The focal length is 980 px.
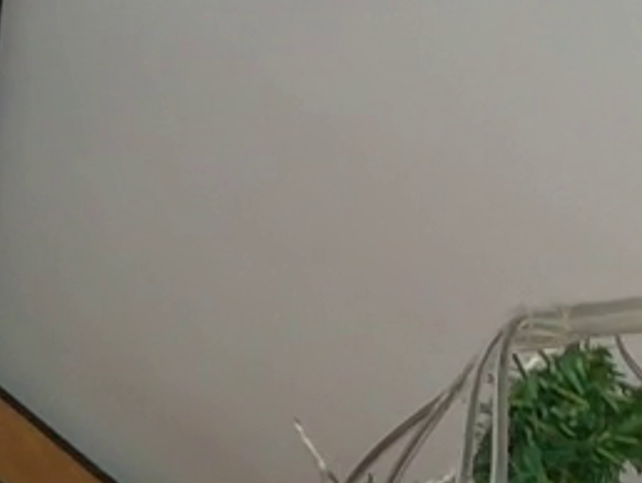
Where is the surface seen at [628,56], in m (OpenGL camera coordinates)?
(0.179, 0.108, -0.561)

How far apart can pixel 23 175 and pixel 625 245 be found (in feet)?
1.953

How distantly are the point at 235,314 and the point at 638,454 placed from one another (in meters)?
0.510

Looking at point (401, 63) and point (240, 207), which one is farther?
point (240, 207)

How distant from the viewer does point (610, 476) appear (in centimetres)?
32.2

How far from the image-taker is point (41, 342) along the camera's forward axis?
972 mm

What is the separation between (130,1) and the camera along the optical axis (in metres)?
0.828

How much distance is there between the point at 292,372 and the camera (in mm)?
763

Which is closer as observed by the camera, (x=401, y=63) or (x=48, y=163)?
(x=401, y=63)

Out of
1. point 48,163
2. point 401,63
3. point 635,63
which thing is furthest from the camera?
point 48,163

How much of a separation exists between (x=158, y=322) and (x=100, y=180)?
133mm

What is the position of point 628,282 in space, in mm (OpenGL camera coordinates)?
(186, -24, -574)

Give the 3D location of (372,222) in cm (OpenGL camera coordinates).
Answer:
(3.8, 1.2, -69.5)

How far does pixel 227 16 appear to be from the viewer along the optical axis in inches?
29.89

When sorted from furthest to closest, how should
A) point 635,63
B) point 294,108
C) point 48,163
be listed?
point 48,163 → point 294,108 → point 635,63

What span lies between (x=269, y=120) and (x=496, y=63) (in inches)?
7.67

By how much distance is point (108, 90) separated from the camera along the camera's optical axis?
0.859 meters

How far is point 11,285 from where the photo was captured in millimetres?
990

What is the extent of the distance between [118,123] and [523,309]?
1.326ft

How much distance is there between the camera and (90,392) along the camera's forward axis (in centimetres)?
93.1

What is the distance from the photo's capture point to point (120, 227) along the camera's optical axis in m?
0.872

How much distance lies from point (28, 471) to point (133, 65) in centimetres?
36.6
